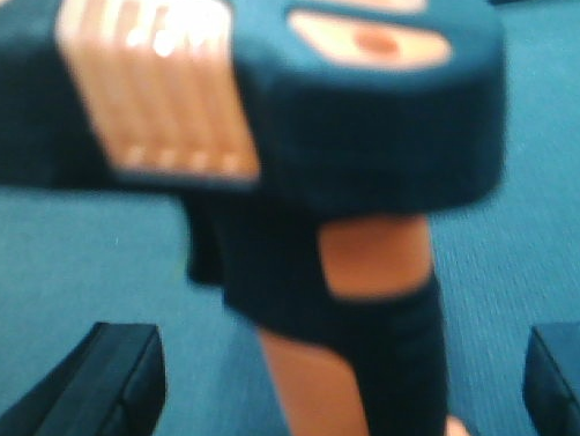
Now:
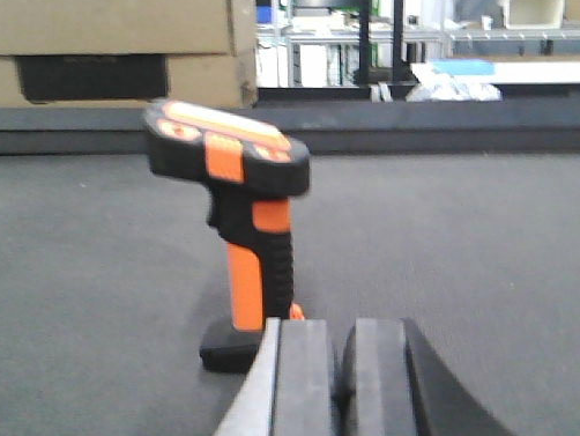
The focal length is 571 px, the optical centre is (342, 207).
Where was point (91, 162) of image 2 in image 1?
hidden
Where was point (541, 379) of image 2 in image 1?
out of view
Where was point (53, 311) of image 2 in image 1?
out of view
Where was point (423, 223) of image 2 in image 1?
[567, 139]
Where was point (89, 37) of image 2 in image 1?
out of view
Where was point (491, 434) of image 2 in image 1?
on the gripper
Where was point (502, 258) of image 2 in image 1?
out of view
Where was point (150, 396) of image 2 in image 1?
out of view
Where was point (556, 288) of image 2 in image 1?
out of view
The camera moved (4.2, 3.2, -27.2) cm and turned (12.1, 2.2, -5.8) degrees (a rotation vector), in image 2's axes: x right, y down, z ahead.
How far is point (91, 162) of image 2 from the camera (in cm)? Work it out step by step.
Same point in image 1: hidden, so can't triangulate
Depth ≈ 93.9 cm
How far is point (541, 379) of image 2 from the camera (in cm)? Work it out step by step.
Same point in image 1: out of view, so can't triangulate
Depth ≈ 39.2 cm
